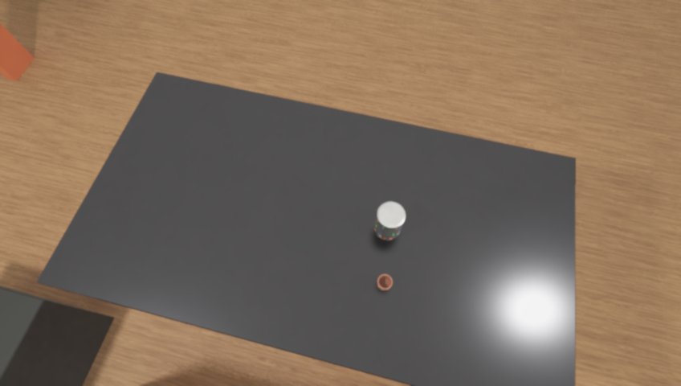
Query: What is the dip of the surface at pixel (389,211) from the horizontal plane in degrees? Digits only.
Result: 0
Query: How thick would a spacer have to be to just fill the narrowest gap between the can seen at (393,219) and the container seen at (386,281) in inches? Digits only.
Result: 4
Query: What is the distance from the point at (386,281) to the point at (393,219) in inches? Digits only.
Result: 7
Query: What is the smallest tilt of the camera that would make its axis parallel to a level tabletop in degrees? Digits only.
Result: 65
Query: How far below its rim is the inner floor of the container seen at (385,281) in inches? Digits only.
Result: 1
